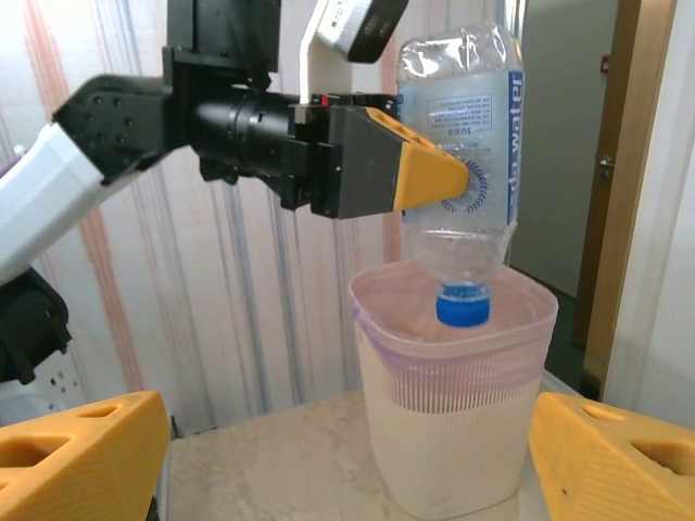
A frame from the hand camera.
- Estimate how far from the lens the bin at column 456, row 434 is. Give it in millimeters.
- Approx. 524 mm.
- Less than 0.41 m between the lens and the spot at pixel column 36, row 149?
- Yes.
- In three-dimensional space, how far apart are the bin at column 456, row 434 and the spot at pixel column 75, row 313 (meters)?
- Approx. 0.633 m.
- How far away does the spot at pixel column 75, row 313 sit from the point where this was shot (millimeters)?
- Approx. 715 mm.
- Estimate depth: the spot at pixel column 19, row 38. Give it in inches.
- Approx. 23.0 in.
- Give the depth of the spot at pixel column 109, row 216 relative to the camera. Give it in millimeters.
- Approx. 687 mm.
